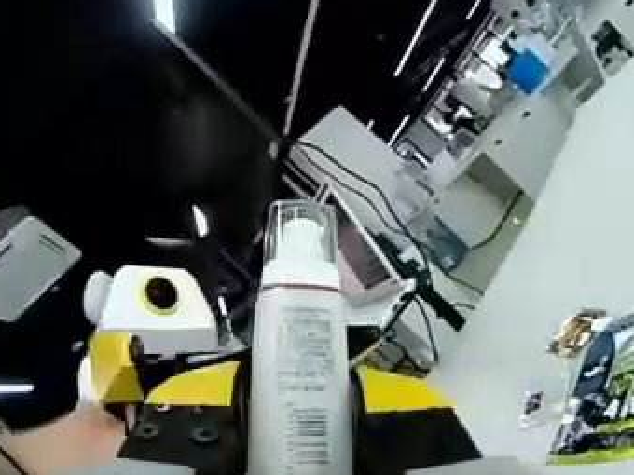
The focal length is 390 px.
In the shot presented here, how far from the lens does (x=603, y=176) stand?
1.811ft

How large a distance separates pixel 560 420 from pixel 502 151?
113.98 inches

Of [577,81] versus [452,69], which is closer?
[577,81]

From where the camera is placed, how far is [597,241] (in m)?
0.444

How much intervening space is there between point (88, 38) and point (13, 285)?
189.7cm

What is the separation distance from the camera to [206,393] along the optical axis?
94mm

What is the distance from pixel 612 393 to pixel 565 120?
259.1cm

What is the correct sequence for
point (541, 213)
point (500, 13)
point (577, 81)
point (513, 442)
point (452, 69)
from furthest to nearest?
point (452, 69) → point (500, 13) → point (577, 81) → point (541, 213) → point (513, 442)

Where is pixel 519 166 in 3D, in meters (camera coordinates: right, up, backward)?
(1.566, 0.511, -2.710)

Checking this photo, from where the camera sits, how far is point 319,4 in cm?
309.5

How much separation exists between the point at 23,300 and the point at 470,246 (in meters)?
4.089

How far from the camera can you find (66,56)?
1733 mm

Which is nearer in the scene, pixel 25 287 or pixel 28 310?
pixel 25 287

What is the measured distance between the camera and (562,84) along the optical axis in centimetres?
227.6

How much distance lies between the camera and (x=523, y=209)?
323.6 centimetres

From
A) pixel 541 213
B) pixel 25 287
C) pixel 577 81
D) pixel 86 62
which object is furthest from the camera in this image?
pixel 25 287

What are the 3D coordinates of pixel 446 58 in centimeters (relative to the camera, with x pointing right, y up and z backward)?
(195.7, 261.1, -517.2)

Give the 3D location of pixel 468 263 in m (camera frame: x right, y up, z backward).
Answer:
(1.473, -0.276, -3.620)

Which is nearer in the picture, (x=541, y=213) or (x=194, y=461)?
(x=194, y=461)

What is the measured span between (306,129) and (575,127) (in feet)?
14.230

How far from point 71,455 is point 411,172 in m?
4.107

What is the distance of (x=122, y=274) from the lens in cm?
23.1

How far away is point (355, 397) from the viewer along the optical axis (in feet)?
0.342
